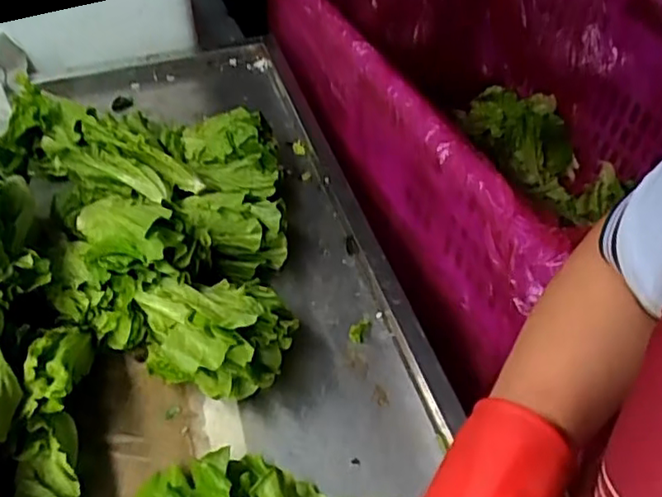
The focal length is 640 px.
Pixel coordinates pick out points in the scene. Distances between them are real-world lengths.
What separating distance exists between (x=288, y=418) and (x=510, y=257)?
20.9 centimetres

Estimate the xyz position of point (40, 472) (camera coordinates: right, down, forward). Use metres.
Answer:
(-0.189, 0.146, 0.414)

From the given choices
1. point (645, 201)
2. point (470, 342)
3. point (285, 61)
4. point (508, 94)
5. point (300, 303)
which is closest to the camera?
point (645, 201)

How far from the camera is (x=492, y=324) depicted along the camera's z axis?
0.567 m

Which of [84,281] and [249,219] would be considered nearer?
[84,281]

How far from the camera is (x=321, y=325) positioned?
0.536 m

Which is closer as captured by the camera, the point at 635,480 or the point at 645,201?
the point at 635,480

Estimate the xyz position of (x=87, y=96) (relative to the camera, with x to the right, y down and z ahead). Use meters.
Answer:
(-0.279, -0.175, 0.731)

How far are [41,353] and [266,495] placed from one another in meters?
0.181

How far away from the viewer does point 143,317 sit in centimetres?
50.0

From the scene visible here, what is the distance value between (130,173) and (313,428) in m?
0.263

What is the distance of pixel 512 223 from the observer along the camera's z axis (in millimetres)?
476

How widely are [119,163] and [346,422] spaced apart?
0.292 metres

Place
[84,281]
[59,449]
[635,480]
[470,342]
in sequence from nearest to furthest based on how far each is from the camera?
[635,480] < [59,449] < [84,281] < [470,342]

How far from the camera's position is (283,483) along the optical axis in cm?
42.1

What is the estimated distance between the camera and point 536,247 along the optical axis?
0.465 m

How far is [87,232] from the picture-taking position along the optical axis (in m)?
0.515

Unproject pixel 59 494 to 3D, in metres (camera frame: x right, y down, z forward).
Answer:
(-0.171, 0.155, 0.401)

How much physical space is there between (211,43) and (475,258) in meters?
0.517

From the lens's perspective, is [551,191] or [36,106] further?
[551,191]

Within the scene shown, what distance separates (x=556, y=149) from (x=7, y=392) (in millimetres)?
737

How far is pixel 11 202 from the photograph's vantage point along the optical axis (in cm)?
51.7

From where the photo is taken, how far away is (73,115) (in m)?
0.626
